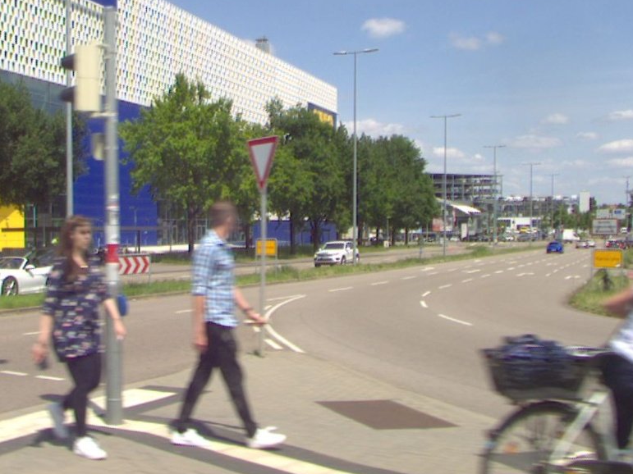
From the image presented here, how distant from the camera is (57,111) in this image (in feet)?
145

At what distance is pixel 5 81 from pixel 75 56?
133ft

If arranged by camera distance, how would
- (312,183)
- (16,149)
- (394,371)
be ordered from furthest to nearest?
(312,183) → (16,149) → (394,371)

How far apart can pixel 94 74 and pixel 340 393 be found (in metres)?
4.32

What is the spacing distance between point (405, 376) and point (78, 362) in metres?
5.86

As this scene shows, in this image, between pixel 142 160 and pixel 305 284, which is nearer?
pixel 305 284

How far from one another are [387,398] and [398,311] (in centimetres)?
1455

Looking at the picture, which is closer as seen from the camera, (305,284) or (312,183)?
(305,284)

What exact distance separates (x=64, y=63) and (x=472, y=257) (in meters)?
76.8

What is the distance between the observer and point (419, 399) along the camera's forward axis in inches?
351

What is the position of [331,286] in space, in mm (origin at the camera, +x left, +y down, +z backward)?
(-543, 2024, -34656)

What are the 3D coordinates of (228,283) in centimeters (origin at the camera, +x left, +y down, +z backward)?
(68, 35, -623)

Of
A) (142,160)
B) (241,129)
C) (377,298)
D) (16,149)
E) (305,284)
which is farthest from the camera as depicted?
(241,129)

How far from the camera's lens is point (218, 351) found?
20.1ft

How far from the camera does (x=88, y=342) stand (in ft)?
18.9

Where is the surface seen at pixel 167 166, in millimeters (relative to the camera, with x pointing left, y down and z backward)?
(11639, -5382, -62064)

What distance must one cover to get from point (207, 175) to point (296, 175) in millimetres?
11075

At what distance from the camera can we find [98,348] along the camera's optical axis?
5958mm

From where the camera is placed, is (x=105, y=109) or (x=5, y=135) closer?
(x=105, y=109)

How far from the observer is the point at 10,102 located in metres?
38.1

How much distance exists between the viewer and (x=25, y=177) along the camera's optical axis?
1460 inches

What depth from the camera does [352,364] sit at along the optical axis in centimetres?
1170

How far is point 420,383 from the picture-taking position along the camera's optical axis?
1013 cm
